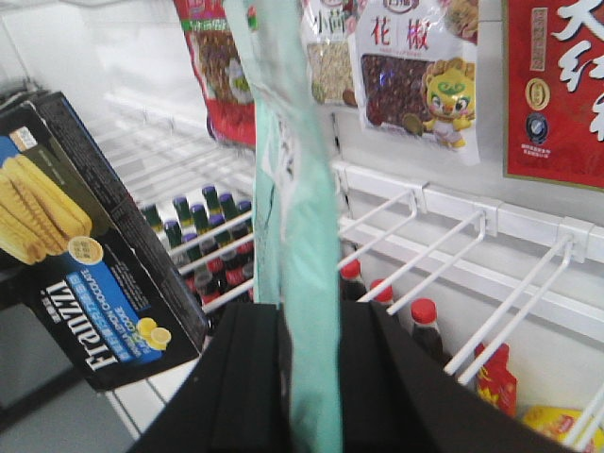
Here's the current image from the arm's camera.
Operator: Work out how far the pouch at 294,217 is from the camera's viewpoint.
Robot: 0.088m.
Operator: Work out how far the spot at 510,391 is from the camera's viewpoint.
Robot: 0.587m.
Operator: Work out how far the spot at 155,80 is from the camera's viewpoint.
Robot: 1.052m.
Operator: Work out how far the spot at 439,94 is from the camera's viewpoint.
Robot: 0.378m.
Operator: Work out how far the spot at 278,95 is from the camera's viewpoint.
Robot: 0.100m.
